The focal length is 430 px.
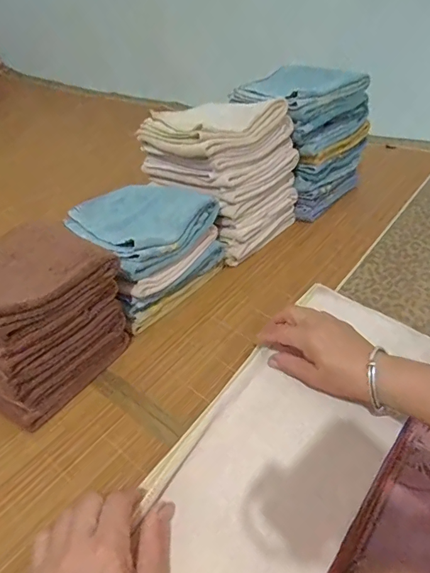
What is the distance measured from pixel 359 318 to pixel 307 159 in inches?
10.72

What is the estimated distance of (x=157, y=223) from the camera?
1.793 feet

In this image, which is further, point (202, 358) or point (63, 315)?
point (202, 358)

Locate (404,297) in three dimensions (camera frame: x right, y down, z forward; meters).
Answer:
(0.253, 0.015, 0.567)

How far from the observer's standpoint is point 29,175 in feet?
3.619

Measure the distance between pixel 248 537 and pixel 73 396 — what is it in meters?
0.223

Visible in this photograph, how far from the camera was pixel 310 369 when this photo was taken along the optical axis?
1.450ft

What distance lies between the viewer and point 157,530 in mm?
334

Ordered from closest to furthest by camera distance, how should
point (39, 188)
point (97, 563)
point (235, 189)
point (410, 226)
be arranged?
point (97, 563) < point (235, 189) < point (410, 226) < point (39, 188)

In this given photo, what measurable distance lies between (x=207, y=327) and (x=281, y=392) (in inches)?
5.03

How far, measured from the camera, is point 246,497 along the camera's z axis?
373 millimetres

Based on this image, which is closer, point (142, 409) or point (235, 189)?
point (142, 409)

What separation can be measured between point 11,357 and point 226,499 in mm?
230

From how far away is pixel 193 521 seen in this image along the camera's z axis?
358 mm

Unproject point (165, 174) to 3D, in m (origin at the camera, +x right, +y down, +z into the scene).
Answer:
(-0.074, -0.167, 0.638)

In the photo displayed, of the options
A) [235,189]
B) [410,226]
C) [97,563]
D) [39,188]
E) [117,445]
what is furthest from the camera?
[39,188]

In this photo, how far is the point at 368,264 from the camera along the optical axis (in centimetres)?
61.8

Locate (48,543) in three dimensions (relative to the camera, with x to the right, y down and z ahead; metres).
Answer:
(-0.121, 0.187, 0.310)

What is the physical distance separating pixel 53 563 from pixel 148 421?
15.4 cm

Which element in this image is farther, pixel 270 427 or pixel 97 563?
pixel 270 427

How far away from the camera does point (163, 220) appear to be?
552 mm

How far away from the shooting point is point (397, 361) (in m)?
0.423

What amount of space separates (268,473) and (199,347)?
0.543 feet
